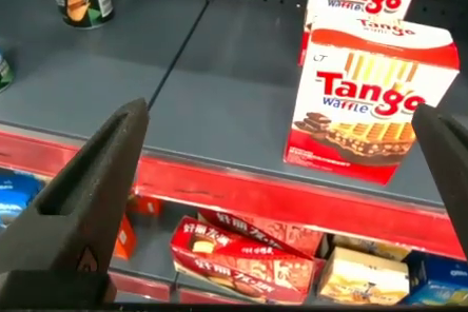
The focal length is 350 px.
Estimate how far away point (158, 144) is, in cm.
34.2
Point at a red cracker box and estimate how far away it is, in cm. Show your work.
Location: (242, 265)
Endpoints: (172, 241), (309, 289)
Apparent span = sqrt((309 - 172)**2 + (289 - 241)**2) = 145 px
Actual span ~ 24.7 cm
Depth = focal length * actual span / apparent span = 350 * 24.7 / 145 = 59.6 cm
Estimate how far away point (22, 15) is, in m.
0.464
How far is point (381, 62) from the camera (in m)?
0.231
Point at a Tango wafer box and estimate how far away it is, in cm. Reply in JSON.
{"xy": [381, 69], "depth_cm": 23.4}
